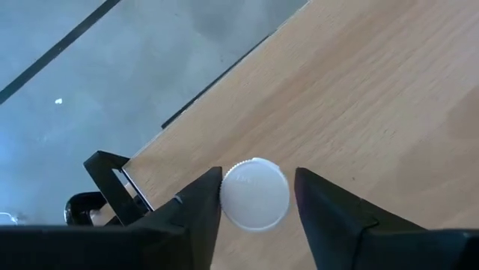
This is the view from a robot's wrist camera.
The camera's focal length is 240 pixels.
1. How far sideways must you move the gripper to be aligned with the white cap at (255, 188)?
The lateral move that lines the hand up with the white cap at (255, 188) is 0.2 inches to the left.
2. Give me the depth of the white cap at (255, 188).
The distance from the camera to the white cap at (255, 188) comes out to 3.4 inches.
